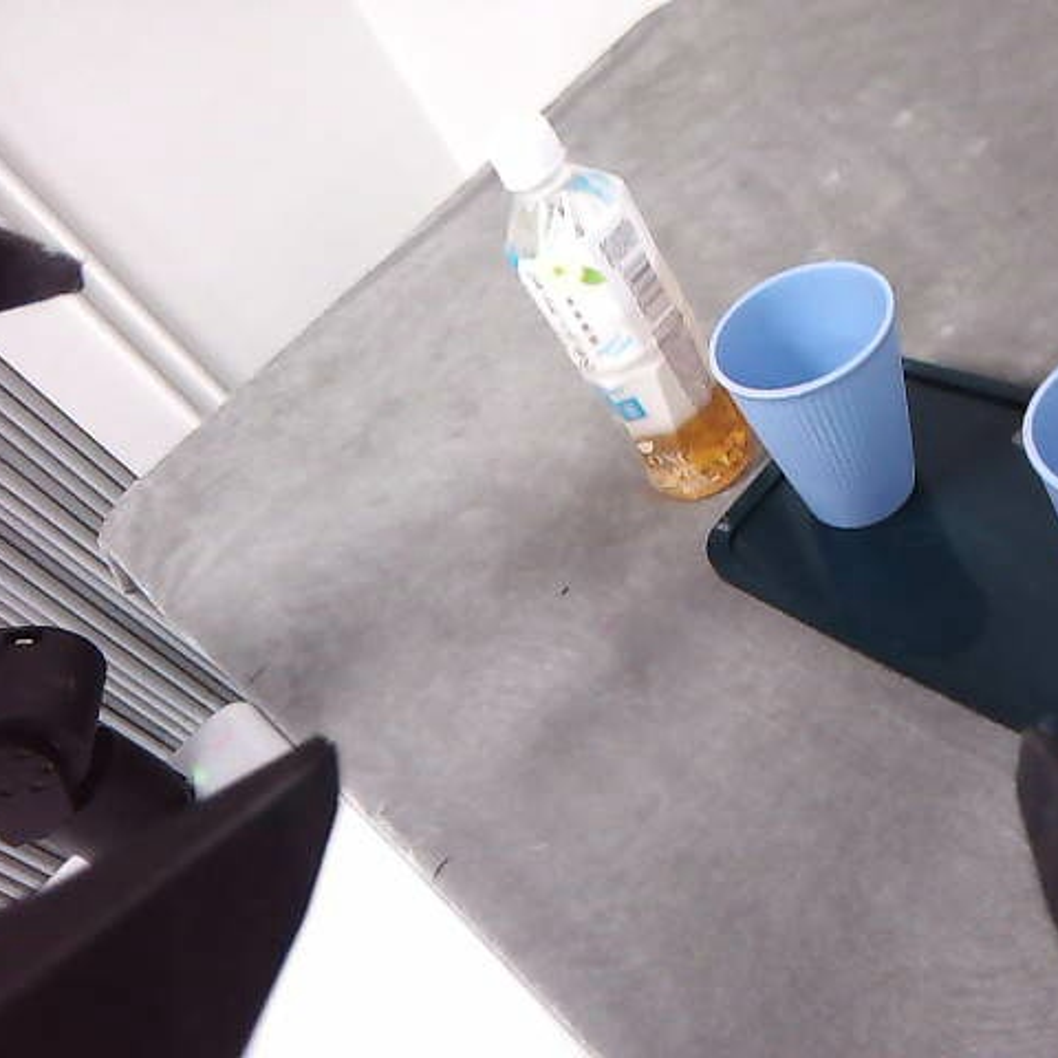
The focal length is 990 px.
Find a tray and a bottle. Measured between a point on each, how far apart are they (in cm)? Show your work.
Tray: at (964, 594), depth ≈ 43.8 cm
Bottle: at (583, 252), depth ≈ 45.3 cm
Difference across the image ≈ 22.9 cm
Depth difference = 45.3 - 43.8 = 1.5 cm
Distance = √(difference across the image² + depth difference²) = √(22.9² + 1.5²) = 22.9 cm
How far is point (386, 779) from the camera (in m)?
0.510
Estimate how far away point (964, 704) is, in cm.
40.7
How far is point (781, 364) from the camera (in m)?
0.471
